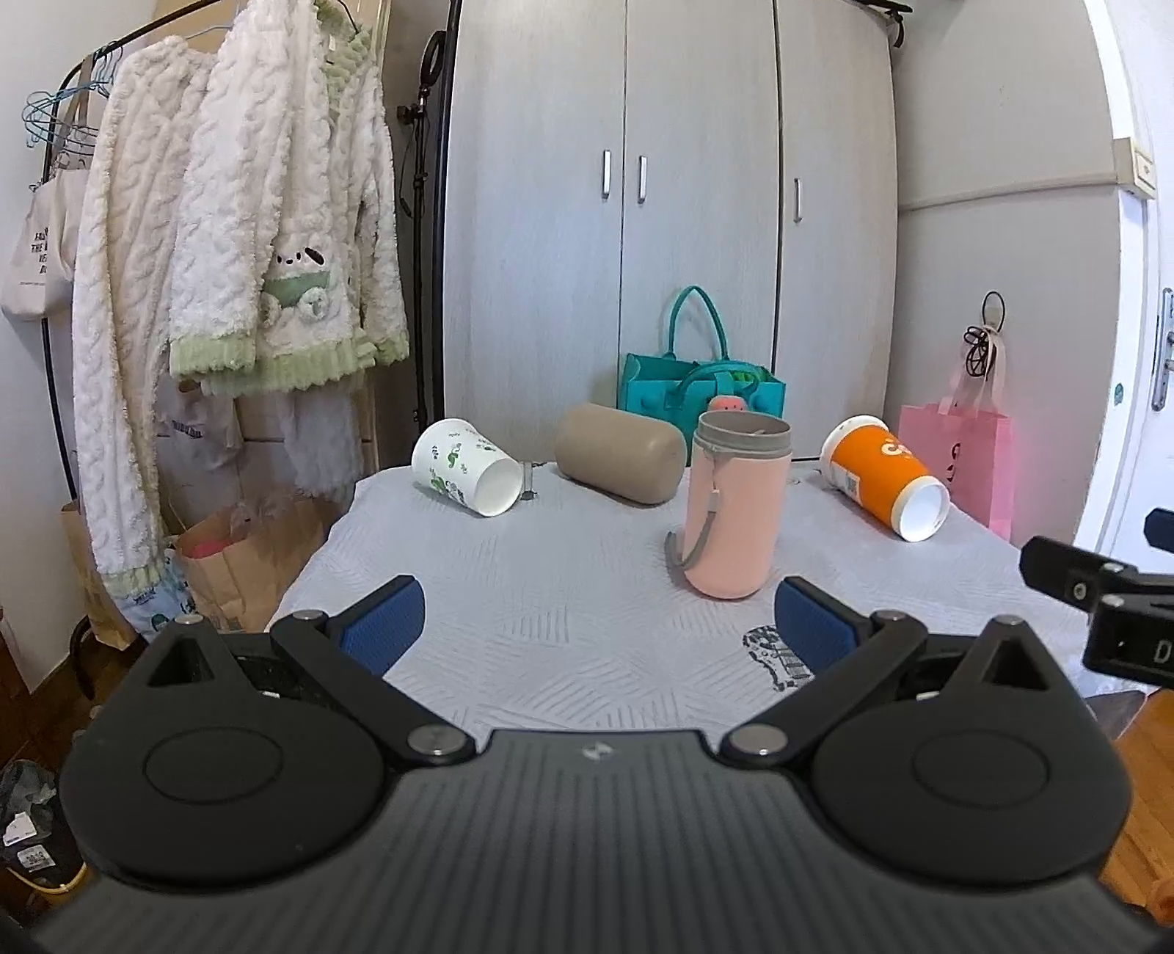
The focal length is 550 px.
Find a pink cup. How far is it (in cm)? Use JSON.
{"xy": [739, 468], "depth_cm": 30.3}
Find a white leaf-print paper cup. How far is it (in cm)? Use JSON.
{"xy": [454, 461], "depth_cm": 44.0}
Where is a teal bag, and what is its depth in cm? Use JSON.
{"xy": [666, 389], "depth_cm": 90.9}
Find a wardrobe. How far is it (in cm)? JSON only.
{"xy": [637, 150], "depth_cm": 96.6}
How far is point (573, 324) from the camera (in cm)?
104.7
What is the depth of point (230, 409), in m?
1.03
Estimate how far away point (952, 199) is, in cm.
93.4
